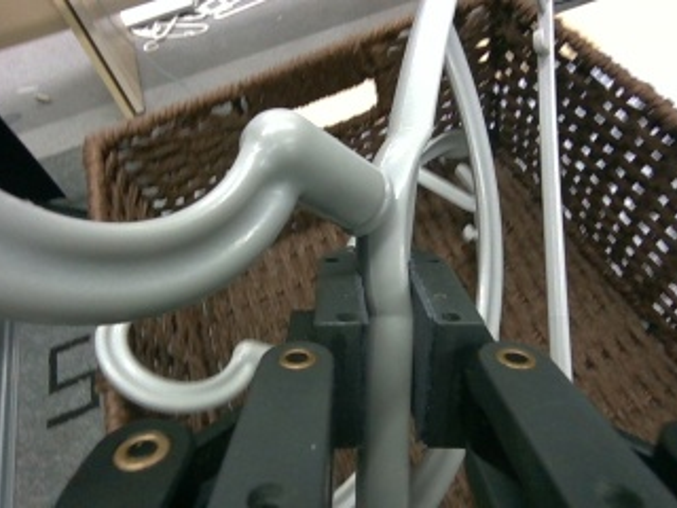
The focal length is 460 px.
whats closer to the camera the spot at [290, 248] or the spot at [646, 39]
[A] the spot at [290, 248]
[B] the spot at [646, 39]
[A]
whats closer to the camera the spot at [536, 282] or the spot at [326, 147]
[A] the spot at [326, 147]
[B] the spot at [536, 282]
[A]
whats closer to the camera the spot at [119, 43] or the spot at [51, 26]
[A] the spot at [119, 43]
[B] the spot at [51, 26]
[B]
